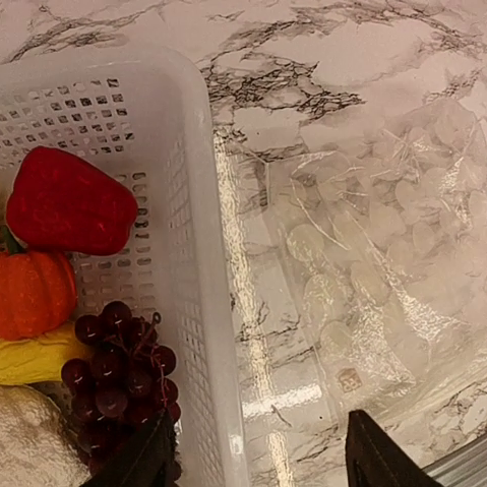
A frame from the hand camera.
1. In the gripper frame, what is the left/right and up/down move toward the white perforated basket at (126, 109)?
In the plane at right angles to the fingers, the tool must move to align with the white perforated basket by 8.4 cm to the left and 8.8 cm up.
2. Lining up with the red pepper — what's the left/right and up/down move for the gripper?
In the plane at right angles to the fingers, the tool must move to align with the red pepper by 11.8 cm to the left and 3.4 cm up.
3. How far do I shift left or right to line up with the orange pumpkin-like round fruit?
The arm's lateral step to align the jaws with the orange pumpkin-like round fruit is 13.5 cm to the left.
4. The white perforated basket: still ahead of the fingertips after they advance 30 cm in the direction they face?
No.
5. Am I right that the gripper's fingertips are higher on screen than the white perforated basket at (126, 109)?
No.
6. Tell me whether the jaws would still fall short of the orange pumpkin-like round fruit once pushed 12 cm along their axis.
No.
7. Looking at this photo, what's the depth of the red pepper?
The red pepper lies at roughly 18.6 cm from the camera.
